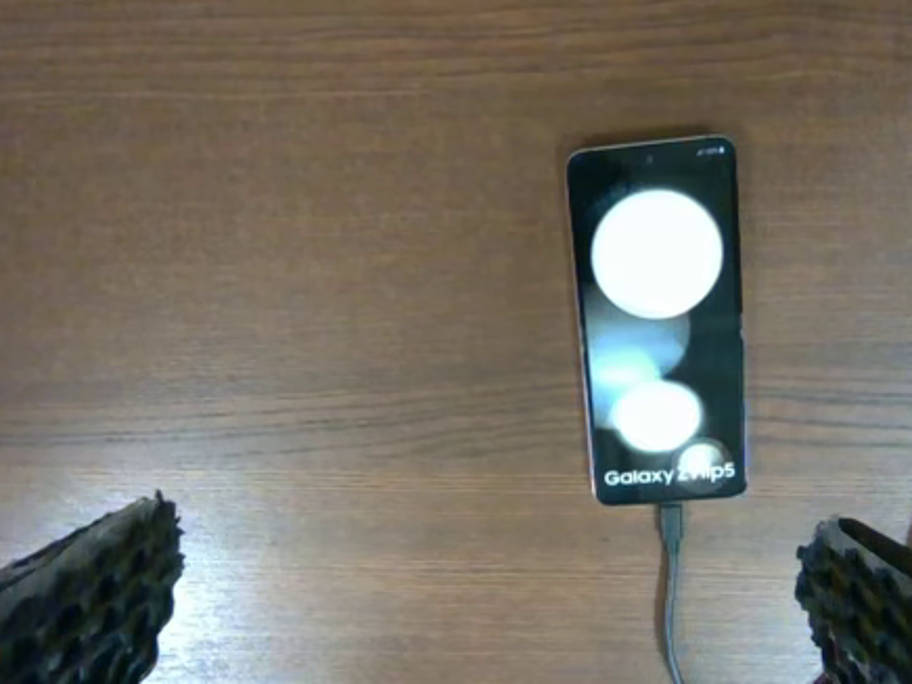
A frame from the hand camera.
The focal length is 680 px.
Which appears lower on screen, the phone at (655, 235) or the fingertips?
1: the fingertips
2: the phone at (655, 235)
1: the fingertips
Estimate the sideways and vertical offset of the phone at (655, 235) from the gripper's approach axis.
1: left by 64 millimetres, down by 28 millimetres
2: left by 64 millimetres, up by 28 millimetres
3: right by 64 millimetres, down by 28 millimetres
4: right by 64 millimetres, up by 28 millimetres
3: right by 64 millimetres, down by 28 millimetres
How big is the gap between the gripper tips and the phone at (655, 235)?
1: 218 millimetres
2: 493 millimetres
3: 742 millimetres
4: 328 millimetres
1: 218 millimetres
